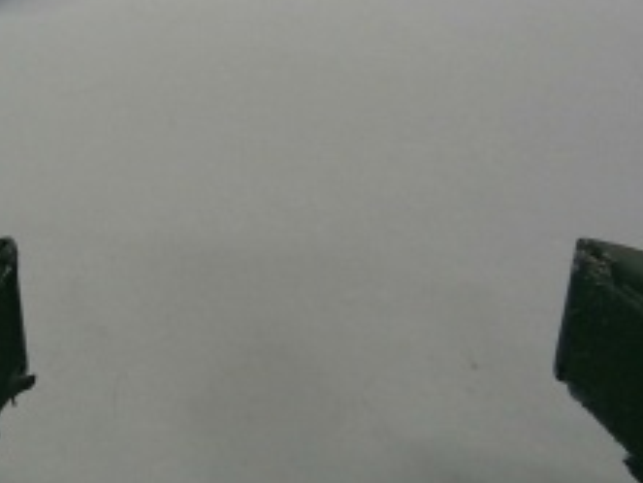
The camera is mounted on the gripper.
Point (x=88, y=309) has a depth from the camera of 15.6 centimeters.
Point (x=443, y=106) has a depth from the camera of 22.0 centimeters.
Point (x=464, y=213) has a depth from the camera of 18.5 centimeters.
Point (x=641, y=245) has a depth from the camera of 17.9 centimeters.
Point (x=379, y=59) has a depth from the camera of 23.9 centimeters.
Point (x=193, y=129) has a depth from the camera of 20.8 centimeters.
